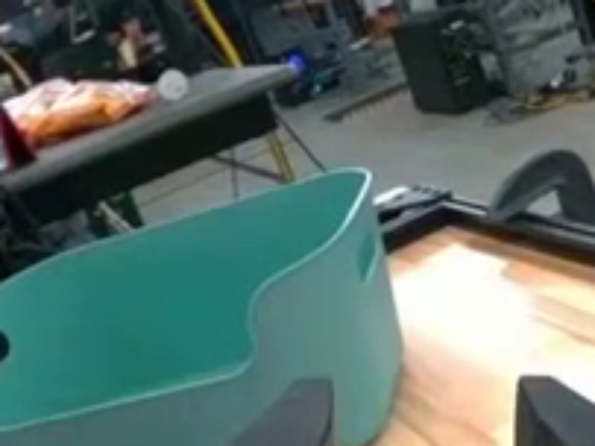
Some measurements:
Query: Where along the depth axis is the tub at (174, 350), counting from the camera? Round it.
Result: 68 cm
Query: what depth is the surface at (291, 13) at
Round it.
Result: 537 cm
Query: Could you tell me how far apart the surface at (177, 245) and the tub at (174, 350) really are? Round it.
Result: 8 cm
